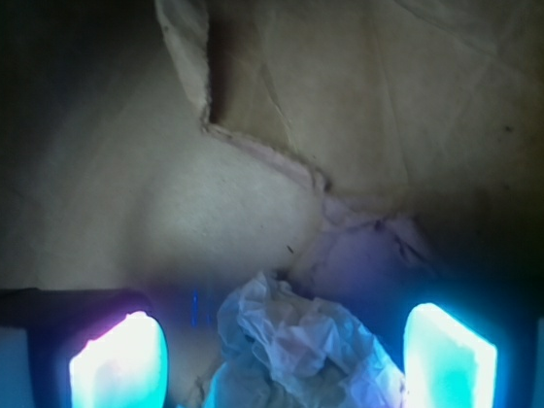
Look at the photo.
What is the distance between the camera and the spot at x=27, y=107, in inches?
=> Approx. 3.2 in.
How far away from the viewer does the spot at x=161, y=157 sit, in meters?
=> Approx. 0.086 m.
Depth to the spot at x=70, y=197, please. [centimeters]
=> Approx. 8.9 cm.
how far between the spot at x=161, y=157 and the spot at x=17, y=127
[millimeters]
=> Approx. 41 mm.
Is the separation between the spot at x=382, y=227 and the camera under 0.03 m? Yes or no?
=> No.
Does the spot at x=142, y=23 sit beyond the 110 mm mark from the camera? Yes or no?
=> No.
